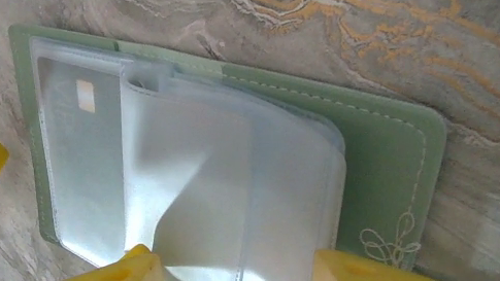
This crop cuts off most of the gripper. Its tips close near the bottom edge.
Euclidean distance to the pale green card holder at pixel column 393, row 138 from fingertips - 1.9 in.
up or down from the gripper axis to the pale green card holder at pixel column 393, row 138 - Up.
